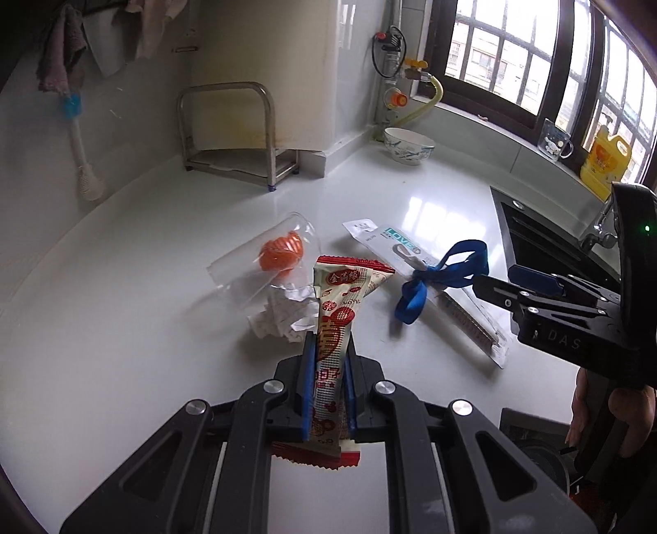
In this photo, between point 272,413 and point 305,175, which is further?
point 305,175

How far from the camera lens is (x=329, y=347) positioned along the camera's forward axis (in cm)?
10.3

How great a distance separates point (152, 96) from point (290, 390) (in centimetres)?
46.8

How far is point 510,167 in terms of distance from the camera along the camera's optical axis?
490mm

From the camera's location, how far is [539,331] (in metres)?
0.099

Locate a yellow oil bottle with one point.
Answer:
(604, 160)

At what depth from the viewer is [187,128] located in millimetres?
349

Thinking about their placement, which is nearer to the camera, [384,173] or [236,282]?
[236,282]

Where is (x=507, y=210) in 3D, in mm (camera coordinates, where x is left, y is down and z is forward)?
(-418, -151, 467)

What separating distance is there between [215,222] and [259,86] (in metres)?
0.192

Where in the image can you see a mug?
(554, 140)

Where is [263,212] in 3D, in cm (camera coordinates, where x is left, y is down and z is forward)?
(8.9, -8.5, 32.6)

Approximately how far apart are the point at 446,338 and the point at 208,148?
45.5 cm

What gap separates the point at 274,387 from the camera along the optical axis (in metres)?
0.075

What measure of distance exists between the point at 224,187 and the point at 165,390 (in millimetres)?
316

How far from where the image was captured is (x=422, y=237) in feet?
1.060

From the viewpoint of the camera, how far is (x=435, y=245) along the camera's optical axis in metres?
0.316

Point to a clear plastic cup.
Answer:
[263, 263]

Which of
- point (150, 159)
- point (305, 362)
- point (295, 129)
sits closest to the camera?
point (305, 362)

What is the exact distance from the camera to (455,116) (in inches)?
18.84
